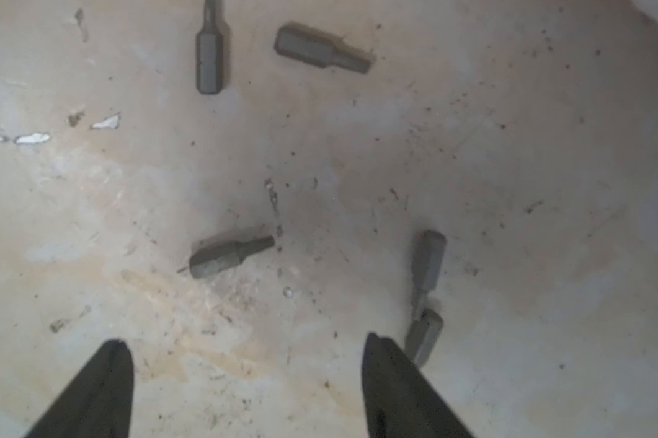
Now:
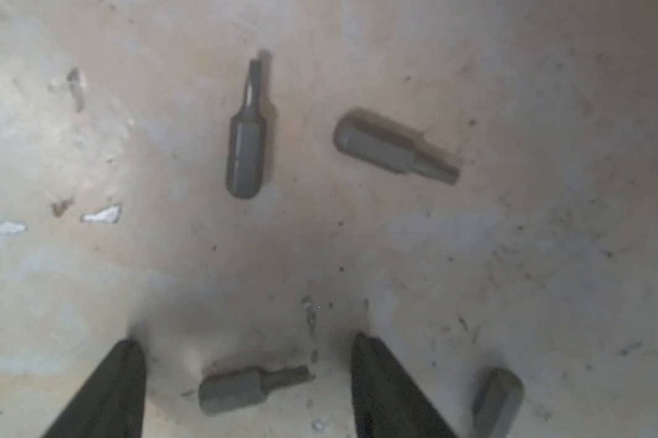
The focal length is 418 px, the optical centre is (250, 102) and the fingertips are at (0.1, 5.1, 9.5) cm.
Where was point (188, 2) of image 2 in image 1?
out of view
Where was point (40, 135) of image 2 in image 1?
[57, 62]
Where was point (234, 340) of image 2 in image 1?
[214, 221]
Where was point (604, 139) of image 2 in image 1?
[482, 31]
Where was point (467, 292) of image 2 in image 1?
[394, 166]
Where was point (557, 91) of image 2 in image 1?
out of view
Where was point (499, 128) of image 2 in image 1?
[400, 29]
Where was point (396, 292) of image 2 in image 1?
[337, 170]
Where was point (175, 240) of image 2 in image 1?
[162, 139]
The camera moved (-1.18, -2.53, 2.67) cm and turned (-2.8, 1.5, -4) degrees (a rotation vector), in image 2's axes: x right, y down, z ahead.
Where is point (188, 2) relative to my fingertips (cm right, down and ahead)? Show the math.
Same point in image 1: out of view, so can't triangulate
Depth by eye ≈ 7.8 cm
Right of the camera ≈ -1.2 cm
Down from the camera ≈ -1.7 cm
From the fingertips = (right, down, depth) - fingertips = (-1.2, -1.7, 7.8) - (0.1, 5.1, 9.5) = (-1.3, -6.8, -1.7) cm
Would closing now pinch that exact spot? no
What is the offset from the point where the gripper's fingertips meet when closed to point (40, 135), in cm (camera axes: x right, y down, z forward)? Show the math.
Same point in image 1: (57, 62)
Lens distortion: small
Without the rotation = (57, 62) rotated by (2.8, -1.5, 4) degrees = (46, 27)
Disparity in y = 27 - 135 = -108 px
Pixels from centre = 27 - 102 = -75 px
Depth = (focal length · move down - pixels from centre · move ahead) / disparity = (418 · (-2.53) - (-75) · 2.67) / (-108) = (-1057.54 - (-200.25)) / (-108) = -857.29 / (-108) = 7.9 cm
Right of the camera = (x - centre x) · depth / focal length = (40 - 250) · 7.9 / 418 = -4.0 cm
Down from the camera = (y - centre y) · depth / focal length = (135 - 102) · 7.9 / 418 = 0.6 cm
From the fingertips = (right, down, depth) - fingertips = (-4.0, 0.6, 7.9) - (0.1, 5.1, 9.5) = (-4.1, -4.5, -1.6) cm
Would closing now pinch that exact spot? no
